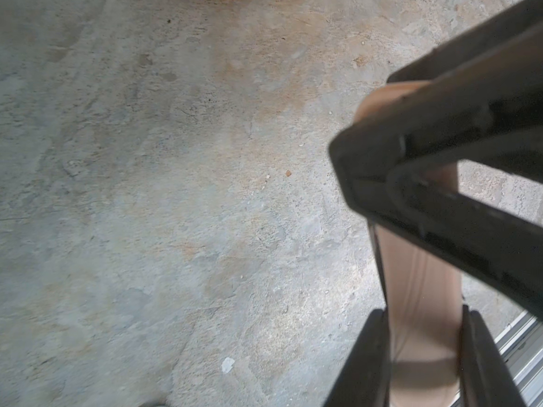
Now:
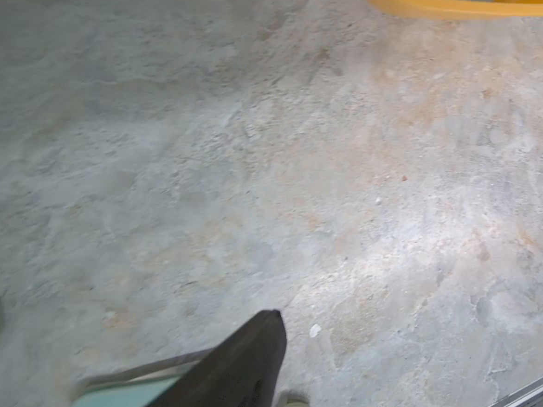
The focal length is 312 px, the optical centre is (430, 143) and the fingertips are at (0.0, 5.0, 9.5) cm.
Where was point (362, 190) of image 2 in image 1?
[240, 199]
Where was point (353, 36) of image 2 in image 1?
[178, 33]
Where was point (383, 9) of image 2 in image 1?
out of view
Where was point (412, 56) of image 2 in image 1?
[259, 39]
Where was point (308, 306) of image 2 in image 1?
[211, 341]
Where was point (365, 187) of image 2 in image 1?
[242, 195]
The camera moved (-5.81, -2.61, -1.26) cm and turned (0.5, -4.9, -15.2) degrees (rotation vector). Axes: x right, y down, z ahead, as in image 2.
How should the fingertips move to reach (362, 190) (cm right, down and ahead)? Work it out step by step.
Match in image 1: (240, 199)
Lens distortion: small
Without the rotation = (240, 199) rotated by (-0.5, 4.9, 15.2) degrees = (267, 153)
Parallax in x = 267 - 362 = -95 px
Pixels from centre = 267 - 430 = -163 px
Depth = (focal length * move right - pixels from centre * move ahead) / parallax = (312 * (-5.81) - (-163) * (-1.26)) / (-95) = (-1812.72 - 205.38) / (-95) = -2018.1 / (-95) = 21.2 cm
Right of the camera: about -4.7 cm
Down from the camera: about 3.0 cm
From the fingertips = (right, down, depth) - fingertips = (-4.7, 3.0, 21.2) - (0.0, 5.0, 9.5) = (-4.7, -2.0, 11.7) cm
If I closed now, would that point be between the fingertips? no
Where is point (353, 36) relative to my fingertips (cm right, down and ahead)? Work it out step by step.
Match in image 1: (178, 33)
Lens distortion: small
Without the rotation = (178, 33) rotated by (-0.5, 4.9, 15.2) degrees = (254, -13)
Parallax in x = 254 - 353 = -99 px
Pixels from centre = 254 - 430 = -176 px
Depth = (focal length * move right - pixels from centre * move ahead) / parallax = (312 * (-5.81) - (-176) * (-1.26)) / (-99) = (-1812.72 - 221.76) / (-99) = -2034.48 / (-99) = 20.6 cm
Right of the camera: about -5.1 cm
Down from the camera: about -6.6 cm
From the fingertips = (right, down, depth) - fingertips = (-5.1, -6.6, 20.6) - (0.0, 5.0, 9.5) = (-5.1, -11.6, 11.1) cm
If I closed now, would that point be between the fingertips? no
